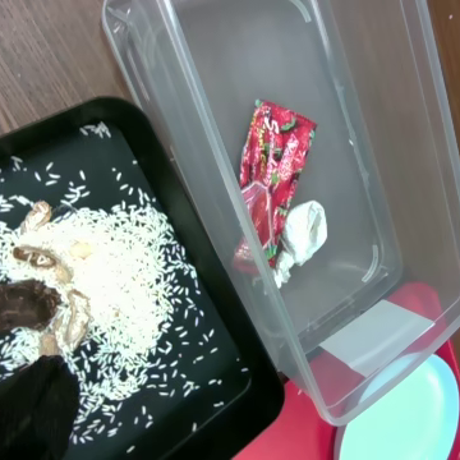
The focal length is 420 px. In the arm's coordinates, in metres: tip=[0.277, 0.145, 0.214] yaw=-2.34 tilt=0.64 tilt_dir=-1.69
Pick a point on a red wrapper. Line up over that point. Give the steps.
Red wrapper: at (274, 161)
Where the gripper would land: (110, 253)
Error right in the image ≈ 0.121 m
Error up in the image ≈ 0.069 m
Image right, in the arm's axes = (cos(yaw), sin(yaw)) = (cos(-2.34), sin(-2.34)) = (-0.696, -0.718)
Image up, in the arm's axes = (-sin(yaw), cos(yaw)) = (0.718, -0.696)
Move = error right × image right + error up × image up = 0.121 × (-0.696, -0.718) + 0.069 × (0.718, -0.696) = (-0.035, -0.135) m
New position = tip + move = (0.277, 0.145) + (-0.035, -0.135) = (0.242, 0.010) m
Length of the move = √((-0.035)² + (-0.135)²) = 0.139 m
Lined up to begin with (within 0.02 m)? 0.139 ≥ 0.02, so no
